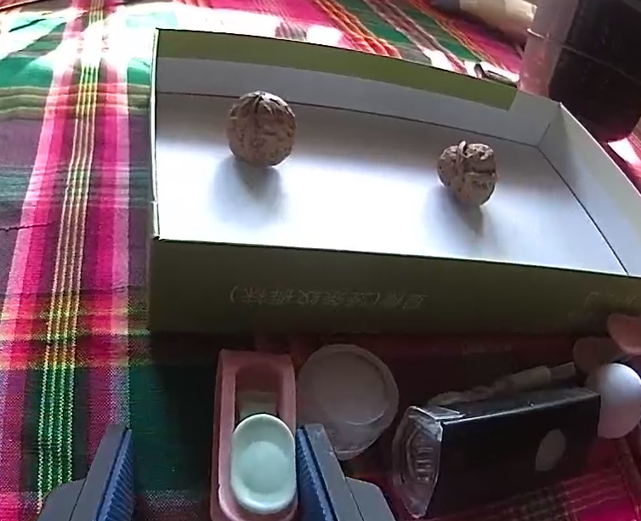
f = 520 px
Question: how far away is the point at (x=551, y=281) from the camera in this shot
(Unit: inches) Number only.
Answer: 6

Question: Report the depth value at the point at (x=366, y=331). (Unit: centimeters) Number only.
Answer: 16

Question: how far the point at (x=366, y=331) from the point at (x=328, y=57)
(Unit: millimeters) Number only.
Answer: 147

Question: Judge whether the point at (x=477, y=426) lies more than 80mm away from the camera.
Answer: Yes.

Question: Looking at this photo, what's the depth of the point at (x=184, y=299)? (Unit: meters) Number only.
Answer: 0.13

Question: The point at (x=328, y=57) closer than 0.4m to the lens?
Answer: Yes.

